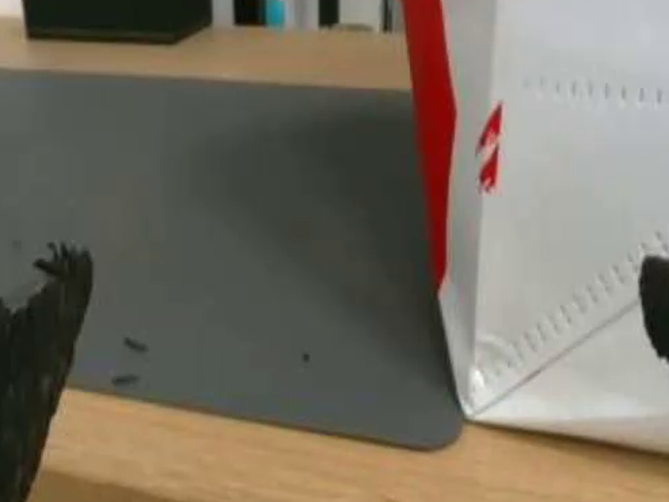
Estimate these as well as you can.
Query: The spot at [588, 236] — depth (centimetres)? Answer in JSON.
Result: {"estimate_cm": 24.2}
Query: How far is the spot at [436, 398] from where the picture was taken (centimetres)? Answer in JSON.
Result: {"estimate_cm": 28.7}
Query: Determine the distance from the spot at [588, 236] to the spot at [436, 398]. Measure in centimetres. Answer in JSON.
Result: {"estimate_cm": 8.4}
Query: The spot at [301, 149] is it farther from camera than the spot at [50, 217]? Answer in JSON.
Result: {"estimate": true}
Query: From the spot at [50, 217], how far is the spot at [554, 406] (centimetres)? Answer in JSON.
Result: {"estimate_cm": 31.0}
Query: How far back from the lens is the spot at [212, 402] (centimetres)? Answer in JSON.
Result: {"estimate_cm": 28.2}
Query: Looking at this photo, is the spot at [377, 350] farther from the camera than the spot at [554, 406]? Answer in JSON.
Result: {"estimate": true}
